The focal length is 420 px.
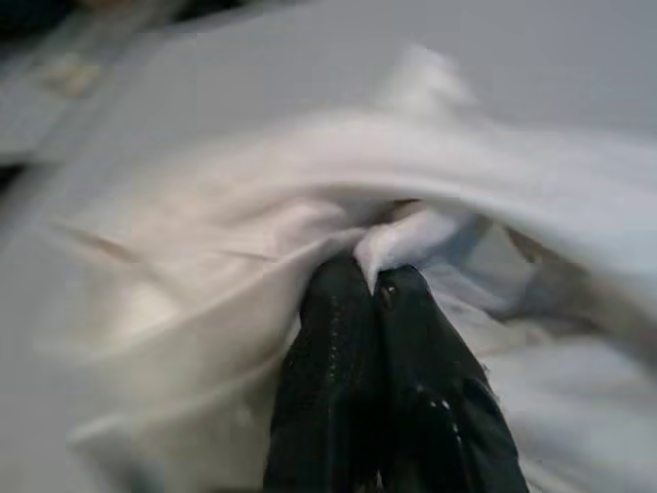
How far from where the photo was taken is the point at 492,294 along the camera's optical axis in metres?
0.107

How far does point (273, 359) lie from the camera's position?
0.252ft

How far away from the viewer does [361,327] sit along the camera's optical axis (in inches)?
2.65

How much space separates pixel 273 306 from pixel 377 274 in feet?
0.069

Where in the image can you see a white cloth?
(257, 206)

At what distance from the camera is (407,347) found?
0.205 ft

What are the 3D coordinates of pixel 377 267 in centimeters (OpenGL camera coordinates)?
(1.0, -0.4, -8.2)

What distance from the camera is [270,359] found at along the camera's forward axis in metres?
0.077

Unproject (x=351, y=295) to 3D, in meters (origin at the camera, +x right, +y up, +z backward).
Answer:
(0.004, -0.009, -0.074)

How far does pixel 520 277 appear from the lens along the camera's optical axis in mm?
103

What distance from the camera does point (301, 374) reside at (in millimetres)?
61

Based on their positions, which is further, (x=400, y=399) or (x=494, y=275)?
(x=494, y=275)

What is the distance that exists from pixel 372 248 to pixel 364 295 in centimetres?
1.1

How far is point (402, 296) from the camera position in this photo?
71mm

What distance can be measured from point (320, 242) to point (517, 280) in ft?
0.181
